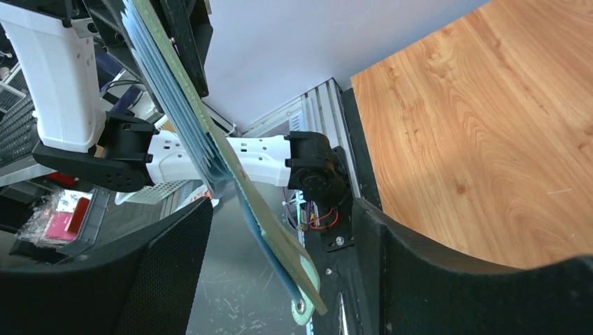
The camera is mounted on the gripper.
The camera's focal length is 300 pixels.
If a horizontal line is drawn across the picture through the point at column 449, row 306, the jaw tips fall above it.
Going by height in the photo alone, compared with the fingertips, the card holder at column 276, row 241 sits lower.
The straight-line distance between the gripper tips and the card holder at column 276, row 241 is 1.6 in.
